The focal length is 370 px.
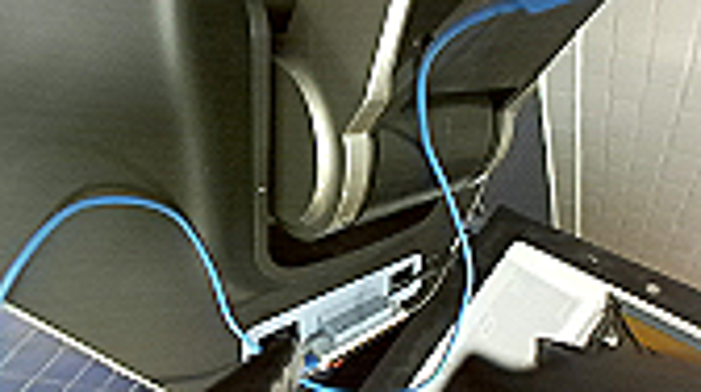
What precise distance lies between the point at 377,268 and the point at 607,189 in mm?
1382

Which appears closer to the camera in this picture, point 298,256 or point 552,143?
point 298,256

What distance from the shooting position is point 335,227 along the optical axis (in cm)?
22.9

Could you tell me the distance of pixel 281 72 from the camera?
209mm

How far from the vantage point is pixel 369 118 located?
191 millimetres

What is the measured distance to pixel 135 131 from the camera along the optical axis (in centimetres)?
21.3

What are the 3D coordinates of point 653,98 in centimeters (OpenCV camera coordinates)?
(79.2, -28.1, 95.6)

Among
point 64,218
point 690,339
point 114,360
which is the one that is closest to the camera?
point 64,218

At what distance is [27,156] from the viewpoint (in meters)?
0.186

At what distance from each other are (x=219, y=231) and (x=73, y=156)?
0.309 feet

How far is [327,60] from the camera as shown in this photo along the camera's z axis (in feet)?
0.625

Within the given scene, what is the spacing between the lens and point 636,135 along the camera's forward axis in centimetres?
109.3

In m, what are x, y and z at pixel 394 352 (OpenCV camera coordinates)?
(0.121, 0.360, 0.922)

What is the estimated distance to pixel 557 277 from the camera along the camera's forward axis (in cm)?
85.6

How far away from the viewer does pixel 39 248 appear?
198mm

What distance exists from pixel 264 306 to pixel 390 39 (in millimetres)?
228

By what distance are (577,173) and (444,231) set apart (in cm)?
124.6

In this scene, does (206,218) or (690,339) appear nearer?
(206,218)

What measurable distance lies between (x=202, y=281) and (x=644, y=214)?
64.19 inches

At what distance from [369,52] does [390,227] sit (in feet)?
0.689

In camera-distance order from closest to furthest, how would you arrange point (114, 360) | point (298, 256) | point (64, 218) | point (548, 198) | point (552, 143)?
point (64, 218) < point (114, 360) < point (298, 256) < point (552, 143) < point (548, 198)

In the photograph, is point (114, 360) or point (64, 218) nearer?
point (64, 218)

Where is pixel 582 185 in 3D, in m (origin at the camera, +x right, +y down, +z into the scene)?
(0.936, -0.084, 1.472)
